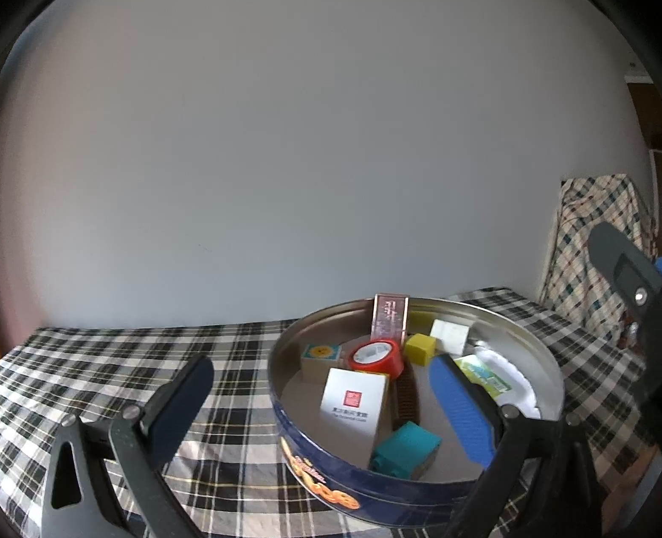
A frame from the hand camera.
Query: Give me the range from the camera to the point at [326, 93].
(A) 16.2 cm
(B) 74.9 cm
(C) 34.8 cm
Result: (C)
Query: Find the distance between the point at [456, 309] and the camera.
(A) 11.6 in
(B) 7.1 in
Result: (A)
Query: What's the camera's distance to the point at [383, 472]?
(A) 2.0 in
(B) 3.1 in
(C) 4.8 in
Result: (C)
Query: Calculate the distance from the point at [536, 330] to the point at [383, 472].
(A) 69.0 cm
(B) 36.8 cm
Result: (B)
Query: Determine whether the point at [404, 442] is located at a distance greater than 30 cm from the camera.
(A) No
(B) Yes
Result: (A)
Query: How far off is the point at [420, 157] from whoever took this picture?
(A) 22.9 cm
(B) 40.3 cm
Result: (B)
